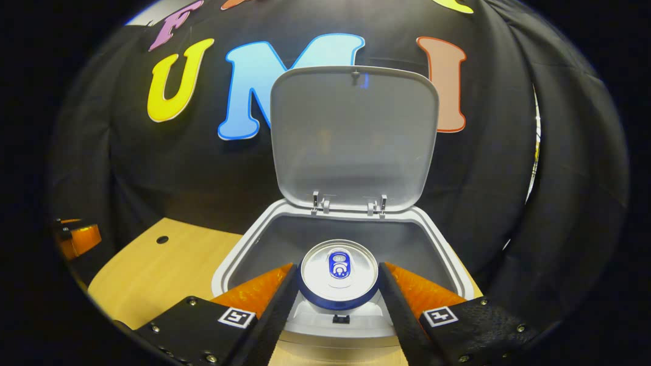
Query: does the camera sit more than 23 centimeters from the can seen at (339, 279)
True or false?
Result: false
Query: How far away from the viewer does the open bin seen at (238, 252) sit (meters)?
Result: 0.158 meters
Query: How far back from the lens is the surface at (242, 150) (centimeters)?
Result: 44.6 centimeters
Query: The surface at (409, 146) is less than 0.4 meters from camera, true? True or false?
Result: true
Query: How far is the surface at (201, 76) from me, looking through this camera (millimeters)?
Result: 382 millimeters
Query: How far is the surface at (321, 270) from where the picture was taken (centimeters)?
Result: 12.7 centimeters
